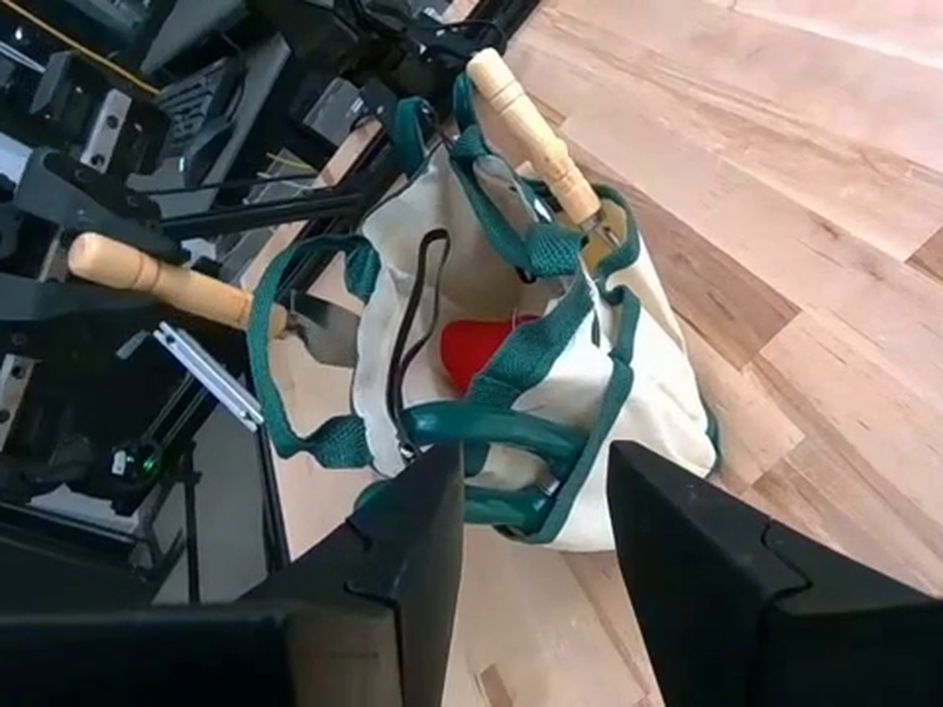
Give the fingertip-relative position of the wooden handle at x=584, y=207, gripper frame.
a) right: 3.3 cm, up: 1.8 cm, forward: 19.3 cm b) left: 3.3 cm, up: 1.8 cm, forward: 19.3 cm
a
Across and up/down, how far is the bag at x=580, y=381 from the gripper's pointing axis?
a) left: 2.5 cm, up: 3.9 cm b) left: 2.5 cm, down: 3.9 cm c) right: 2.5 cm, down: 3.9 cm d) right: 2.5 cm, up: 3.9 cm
c
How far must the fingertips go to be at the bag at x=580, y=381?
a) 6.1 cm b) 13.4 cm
b
